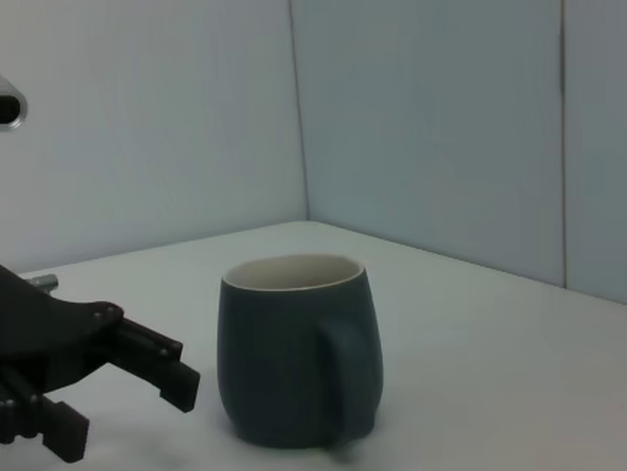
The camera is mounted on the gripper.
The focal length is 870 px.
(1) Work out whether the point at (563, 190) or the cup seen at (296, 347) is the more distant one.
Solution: The point at (563, 190).
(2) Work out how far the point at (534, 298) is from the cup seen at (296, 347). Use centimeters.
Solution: Approx. 30.1 cm.
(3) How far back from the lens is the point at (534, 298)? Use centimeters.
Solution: Approx. 68.6 cm.
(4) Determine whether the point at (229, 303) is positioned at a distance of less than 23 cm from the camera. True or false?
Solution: False.
